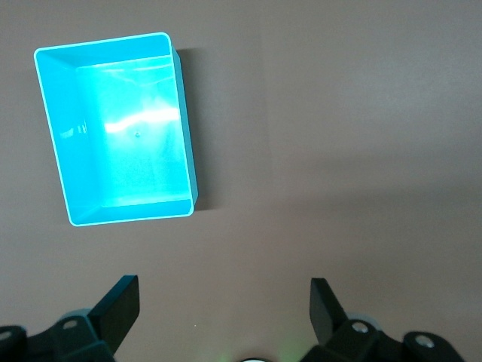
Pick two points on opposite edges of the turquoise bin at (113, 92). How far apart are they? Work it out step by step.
True span ≈ 32.6 cm
Opposite edges: (104, 40), (128, 220)
Span in pixels = √((128 − 104)² + (220 − 40)²) = 182 px
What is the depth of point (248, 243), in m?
0.65
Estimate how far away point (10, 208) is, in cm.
65.2
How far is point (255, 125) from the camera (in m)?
0.61
